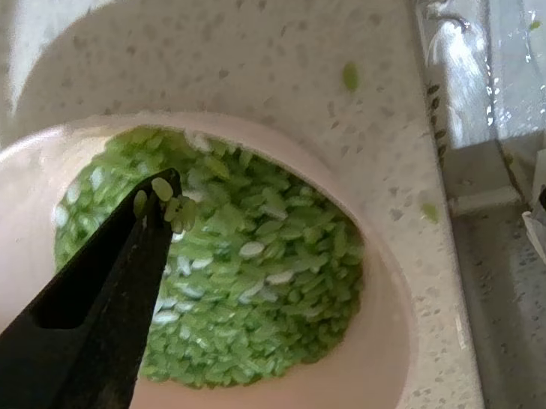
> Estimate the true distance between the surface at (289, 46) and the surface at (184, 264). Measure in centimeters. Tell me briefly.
Best guess: 7.6 cm.
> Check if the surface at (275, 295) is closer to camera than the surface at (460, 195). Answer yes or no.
Yes.
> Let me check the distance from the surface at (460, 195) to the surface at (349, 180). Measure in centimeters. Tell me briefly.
roughly 24.2 cm
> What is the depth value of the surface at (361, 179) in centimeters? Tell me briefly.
Roughly 13.9 cm.
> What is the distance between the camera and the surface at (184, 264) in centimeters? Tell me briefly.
Approximately 16.1 cm.
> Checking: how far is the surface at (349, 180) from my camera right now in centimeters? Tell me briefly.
Close to 14.0 cm.
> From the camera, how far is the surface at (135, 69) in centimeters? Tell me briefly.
Around 13.7 cm.
